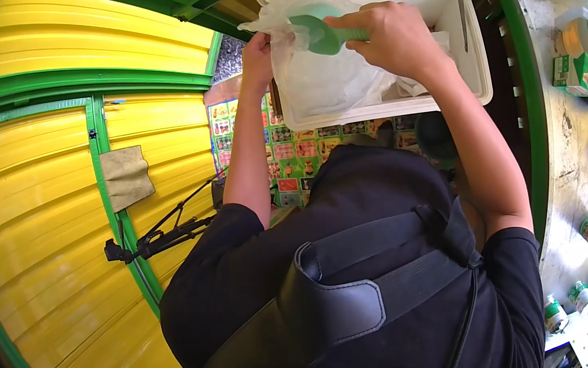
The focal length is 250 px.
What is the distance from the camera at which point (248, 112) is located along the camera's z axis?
1.359ft

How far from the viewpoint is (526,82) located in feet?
1.064

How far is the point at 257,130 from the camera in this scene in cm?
42.8

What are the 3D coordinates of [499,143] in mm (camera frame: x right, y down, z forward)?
(239, -46, 215)

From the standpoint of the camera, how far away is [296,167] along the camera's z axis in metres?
1.455

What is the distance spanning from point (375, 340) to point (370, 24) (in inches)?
11.85

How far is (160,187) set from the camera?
3.867 feet

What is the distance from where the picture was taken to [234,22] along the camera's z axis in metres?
0.665

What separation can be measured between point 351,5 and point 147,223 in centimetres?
120.7

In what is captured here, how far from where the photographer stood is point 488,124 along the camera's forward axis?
21.8 centimetres

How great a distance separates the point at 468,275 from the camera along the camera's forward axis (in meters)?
0.179

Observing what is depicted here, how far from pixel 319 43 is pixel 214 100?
1.364 metres

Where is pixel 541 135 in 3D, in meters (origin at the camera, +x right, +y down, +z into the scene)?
(0.520, -0.100, 0.323)

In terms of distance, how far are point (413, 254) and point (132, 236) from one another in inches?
45.24

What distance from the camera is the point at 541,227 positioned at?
36.3 cm

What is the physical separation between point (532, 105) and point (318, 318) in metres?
0.585

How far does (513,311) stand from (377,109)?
0.462m

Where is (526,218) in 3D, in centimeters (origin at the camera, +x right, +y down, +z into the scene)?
(28.9, 5.0, 20.9)
